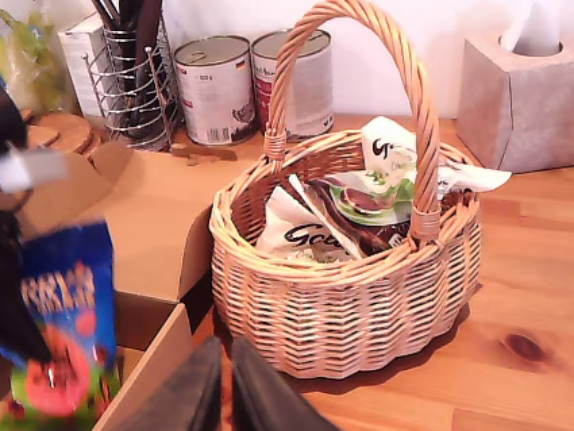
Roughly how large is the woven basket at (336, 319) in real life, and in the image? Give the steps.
Actual size ≈ 24.1 cm
Edges: (287, 372), (422, 67)
Size in pixels = √((422 - 287)² + (372 - 67)²) = 334 px
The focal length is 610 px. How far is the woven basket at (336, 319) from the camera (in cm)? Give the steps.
Distance = focal length · actual size / size in pixels = 610 · 24.1 / 334 = 44.0 cm
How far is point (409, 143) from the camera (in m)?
0.476
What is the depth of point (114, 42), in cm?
78.3
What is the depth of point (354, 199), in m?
0.457
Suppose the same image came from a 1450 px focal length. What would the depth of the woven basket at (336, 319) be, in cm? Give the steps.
Distance = focal length · actual size / size in pixels = 1450 · 24.1 / 334 = 104.6 cm
